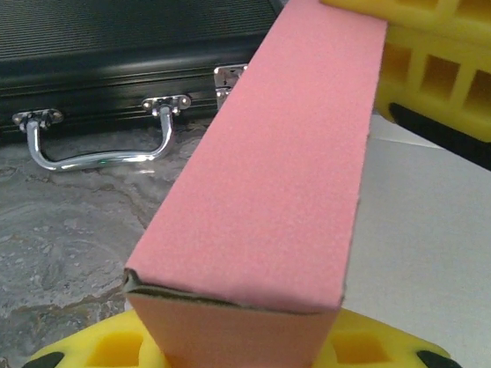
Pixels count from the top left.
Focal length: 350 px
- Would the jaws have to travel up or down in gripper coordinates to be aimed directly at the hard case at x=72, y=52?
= up
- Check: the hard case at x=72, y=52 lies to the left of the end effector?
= yes
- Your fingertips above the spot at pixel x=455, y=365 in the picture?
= yes
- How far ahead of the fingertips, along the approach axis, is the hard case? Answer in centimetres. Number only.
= 18.7
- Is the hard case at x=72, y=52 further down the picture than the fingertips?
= no
